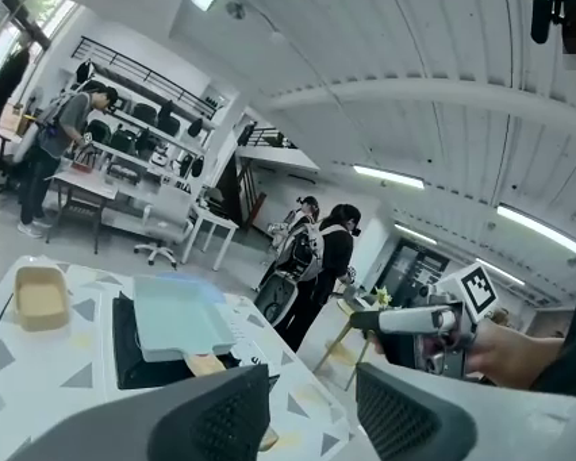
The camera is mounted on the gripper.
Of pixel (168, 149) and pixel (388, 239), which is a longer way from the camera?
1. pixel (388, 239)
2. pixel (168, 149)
2
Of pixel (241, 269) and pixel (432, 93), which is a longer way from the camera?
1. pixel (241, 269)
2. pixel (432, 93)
1
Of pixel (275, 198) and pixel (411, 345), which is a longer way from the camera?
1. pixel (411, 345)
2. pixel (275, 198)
2
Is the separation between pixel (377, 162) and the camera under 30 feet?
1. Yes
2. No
1
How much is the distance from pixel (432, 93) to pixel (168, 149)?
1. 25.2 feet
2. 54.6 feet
1
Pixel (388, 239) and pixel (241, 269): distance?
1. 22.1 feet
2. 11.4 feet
2
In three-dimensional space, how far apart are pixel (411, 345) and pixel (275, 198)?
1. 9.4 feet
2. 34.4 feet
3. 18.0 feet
3
